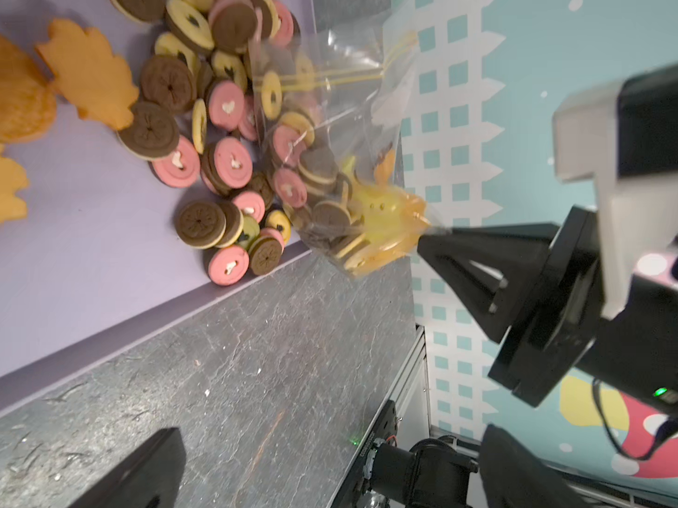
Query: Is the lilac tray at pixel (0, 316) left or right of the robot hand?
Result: In the photo, the lilac tray is found to the left of the gripper.
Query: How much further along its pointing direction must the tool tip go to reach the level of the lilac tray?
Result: Along the gripper's pointing direction, the lilac tray lies ahead of the fingertips by 51 millimeters.
